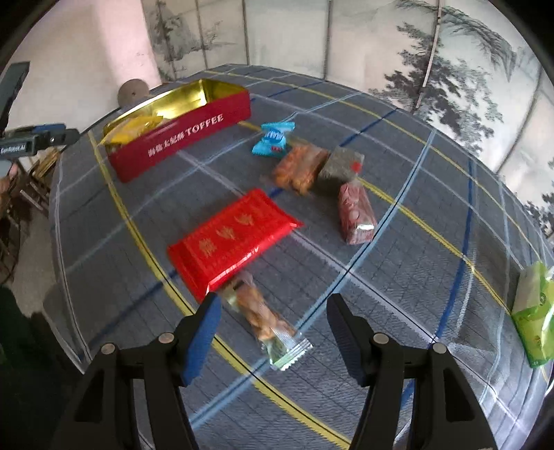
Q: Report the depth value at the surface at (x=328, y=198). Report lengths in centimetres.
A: 21.0 centimetres
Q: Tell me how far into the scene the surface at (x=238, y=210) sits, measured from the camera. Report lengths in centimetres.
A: 18.7 centimetres
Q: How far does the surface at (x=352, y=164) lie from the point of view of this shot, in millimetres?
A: 202 millimetres
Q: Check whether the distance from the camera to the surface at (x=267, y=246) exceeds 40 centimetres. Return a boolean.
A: False
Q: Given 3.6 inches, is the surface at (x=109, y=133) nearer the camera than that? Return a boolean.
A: False
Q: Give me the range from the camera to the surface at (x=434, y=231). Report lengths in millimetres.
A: 188 millimetres
